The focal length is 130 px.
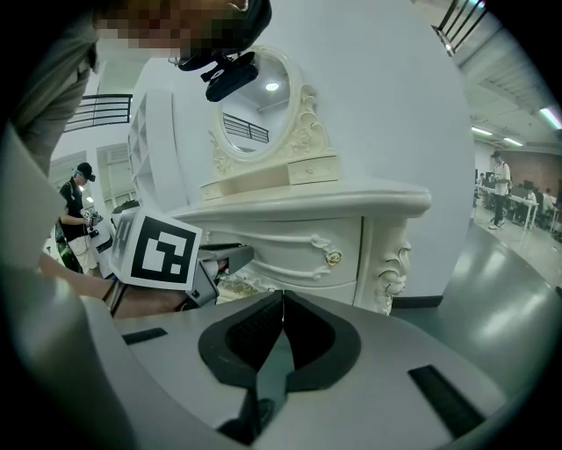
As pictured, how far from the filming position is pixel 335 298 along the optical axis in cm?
21.0

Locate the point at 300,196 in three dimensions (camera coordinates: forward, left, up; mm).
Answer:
(168, -23, 39)

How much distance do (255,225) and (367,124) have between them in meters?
0.574

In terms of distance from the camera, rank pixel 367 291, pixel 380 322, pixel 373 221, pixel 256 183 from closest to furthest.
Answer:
pixel 380 322
pixel 373 221
pixel 367 291
pixel 256 183

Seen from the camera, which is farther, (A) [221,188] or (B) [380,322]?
(A) [221,188]

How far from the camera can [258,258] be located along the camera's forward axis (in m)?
0.253

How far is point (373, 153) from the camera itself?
42.3cm

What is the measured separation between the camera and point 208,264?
0.146m

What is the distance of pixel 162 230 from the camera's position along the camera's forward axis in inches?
3.79

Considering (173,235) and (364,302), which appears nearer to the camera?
(173,235)

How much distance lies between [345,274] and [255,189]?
1.821 feet

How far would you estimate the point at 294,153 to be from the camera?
0.535 metres

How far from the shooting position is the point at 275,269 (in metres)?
0.232

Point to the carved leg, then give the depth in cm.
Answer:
(391, 273), 16.0 cm

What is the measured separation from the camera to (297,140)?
50.5 centimetres

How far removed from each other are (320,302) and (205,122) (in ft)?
3.565

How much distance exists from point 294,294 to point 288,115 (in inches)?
25.31

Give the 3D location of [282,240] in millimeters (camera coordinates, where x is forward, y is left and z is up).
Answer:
(203, 1, -22)
